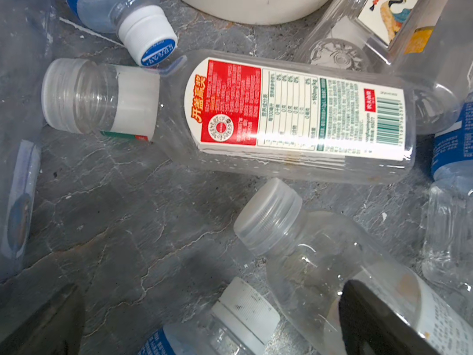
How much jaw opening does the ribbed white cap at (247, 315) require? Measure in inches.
0.8 in
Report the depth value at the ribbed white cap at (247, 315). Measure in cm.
14.1 cm
